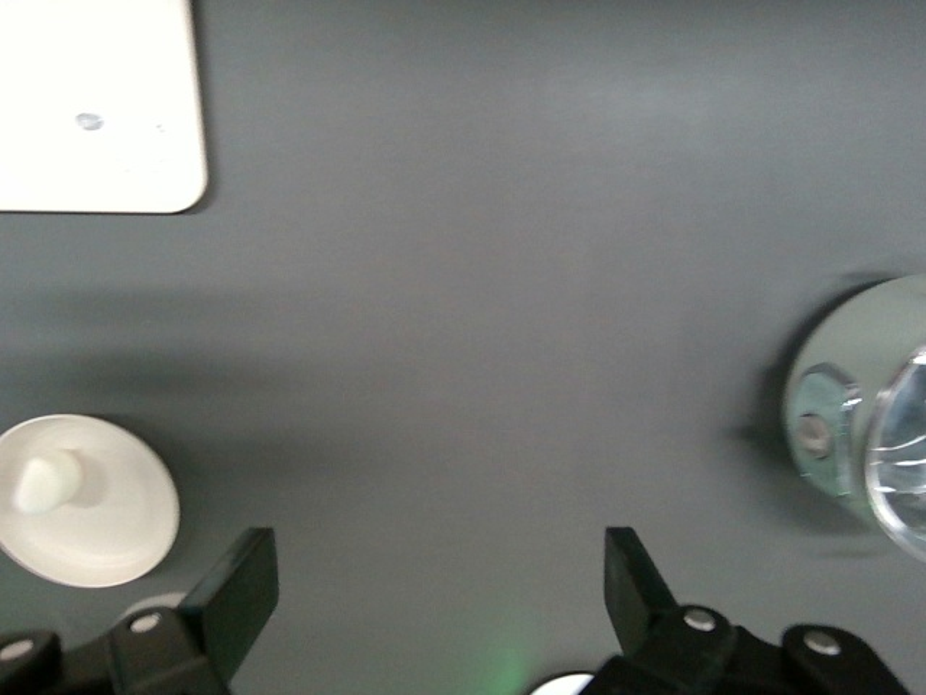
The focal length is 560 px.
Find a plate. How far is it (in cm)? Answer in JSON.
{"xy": [109, 521], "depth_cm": 59.9}
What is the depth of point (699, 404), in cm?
58.8
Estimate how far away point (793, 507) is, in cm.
62.0
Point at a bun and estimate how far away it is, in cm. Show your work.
Position in the image: (41, 479)
Edge pixels: (39, 456), (53, 509)
Apparent size = sqrt((53 - 39)**2 + (509 - 456)**2) = 55 px
True size ~ 5.4 cm
Depth = focal length * true size / apparent size = 560 * 5.4 / 55 = 55.0 cm
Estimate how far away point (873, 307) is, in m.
0.51
